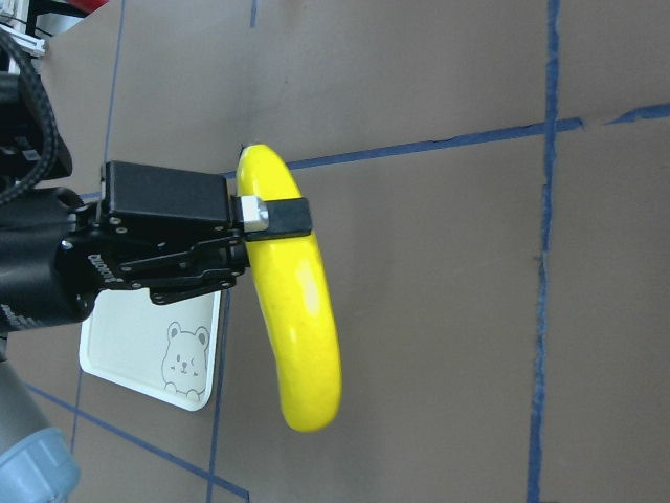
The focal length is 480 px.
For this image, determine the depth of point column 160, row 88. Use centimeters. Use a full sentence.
Measured from the camera, point column 160, row 88 is 80.9cm away.

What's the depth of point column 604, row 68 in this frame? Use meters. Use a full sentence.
Relative to the camera, point column 604, row 68 sits at a depth of 0.380m.

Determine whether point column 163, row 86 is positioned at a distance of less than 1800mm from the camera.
yes

